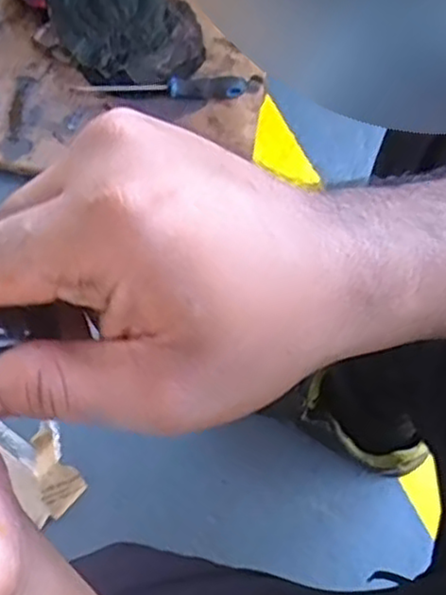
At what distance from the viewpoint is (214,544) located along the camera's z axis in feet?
2.571

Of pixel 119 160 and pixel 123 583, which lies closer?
pixel 119 160

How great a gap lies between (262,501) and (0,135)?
553 millimetres

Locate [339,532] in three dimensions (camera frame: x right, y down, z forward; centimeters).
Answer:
(13.0, 26.4, 78.4)

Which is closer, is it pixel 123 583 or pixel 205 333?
pixel 205 333

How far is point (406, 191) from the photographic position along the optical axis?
22.8 centimetres

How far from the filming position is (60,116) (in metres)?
0.894

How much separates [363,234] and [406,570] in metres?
0.670

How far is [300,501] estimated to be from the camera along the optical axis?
2.609 feet

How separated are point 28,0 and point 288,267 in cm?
87.5

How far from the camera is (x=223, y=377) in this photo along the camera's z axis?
7.23 inches

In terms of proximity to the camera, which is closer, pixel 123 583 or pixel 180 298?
pixel 180 298

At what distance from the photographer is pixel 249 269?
18.1cm

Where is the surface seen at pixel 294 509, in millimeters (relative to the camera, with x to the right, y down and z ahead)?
(80, 241, 789)

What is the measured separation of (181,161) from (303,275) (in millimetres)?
44

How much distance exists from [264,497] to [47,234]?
2.222 ft

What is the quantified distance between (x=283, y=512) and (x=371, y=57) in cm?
47.6

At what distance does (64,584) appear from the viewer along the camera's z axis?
0.214 m

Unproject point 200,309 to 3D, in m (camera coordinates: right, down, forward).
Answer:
(-0.006, 0.003, 0.172)

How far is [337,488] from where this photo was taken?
816mm

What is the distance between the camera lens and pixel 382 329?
21.4cm
